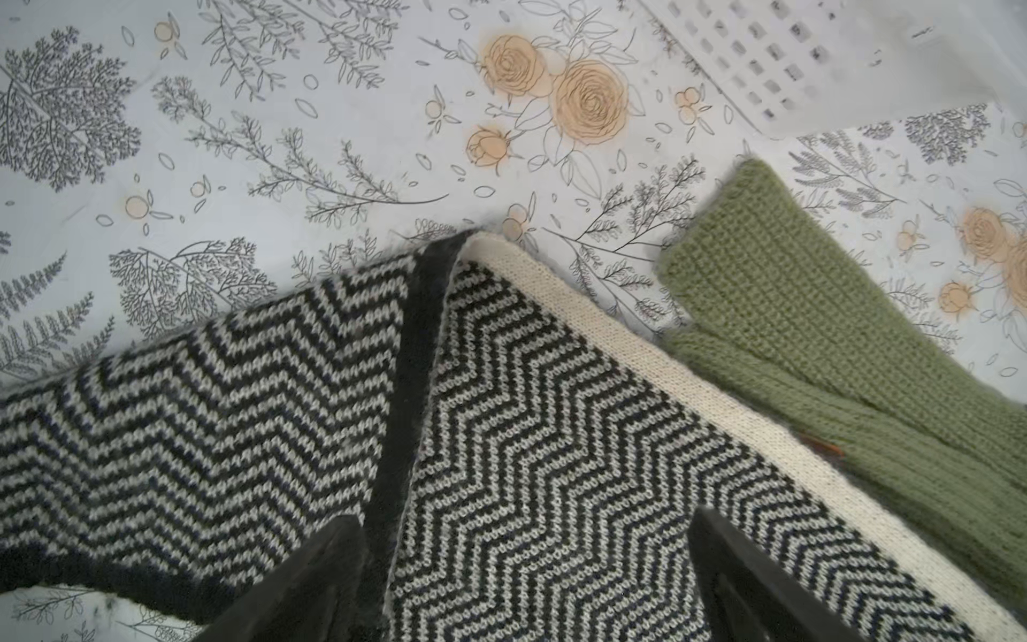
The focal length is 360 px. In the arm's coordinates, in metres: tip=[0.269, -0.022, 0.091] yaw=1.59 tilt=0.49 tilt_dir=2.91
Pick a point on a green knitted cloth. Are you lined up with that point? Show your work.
Green knitted cloth: pixel (800, 337)
Spot straight below the gripper: (497, 435)
Gap right in the picture ~ 0.160 m
Gap up in the picture ~ 0.042 m
Picture right, in the arm's axes = (cos(yaw), sin(yaw)) = (cos(1.59), sin(1.59)) = (-0.019, 1.000)
Picture up, in the arm's axes = (-sin(yaw), cos(yaw)) = (-1.000, -0.019)
Move = gap right * picture right + gap up * picture up = 0.160 * (-0.019, 1.000) + 0.042 * (-1.000, -0.019) = (-0.045, 0.159) m
Goal = tip + move = (0.269, -0.022) + (-0.045, 0.159) = (0.224, 0.137) m
Length of the move = sqrt((-0.045)**2 + 0.159**2) = 0.165 m
Lined up (within 0.02 m)? 0.165 >= 0.02, so no
